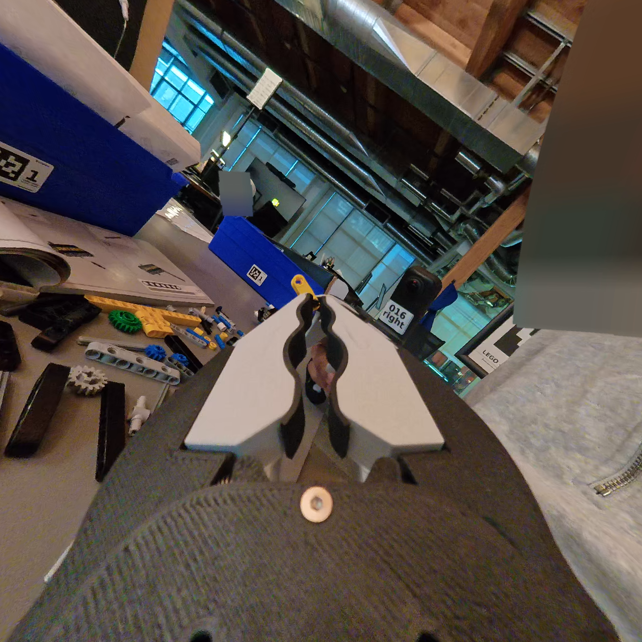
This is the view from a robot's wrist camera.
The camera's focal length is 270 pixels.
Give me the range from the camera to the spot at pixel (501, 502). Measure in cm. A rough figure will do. Close to 5 cm.
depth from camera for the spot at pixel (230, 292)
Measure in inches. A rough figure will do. Roughly 18 in.
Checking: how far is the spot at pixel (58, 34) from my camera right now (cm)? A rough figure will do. Around 18 cm.
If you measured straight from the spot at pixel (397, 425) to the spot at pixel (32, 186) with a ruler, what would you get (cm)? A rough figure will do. I'd say 34 cm.
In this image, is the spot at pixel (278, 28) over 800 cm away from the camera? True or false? False.
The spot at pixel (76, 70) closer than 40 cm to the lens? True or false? True.
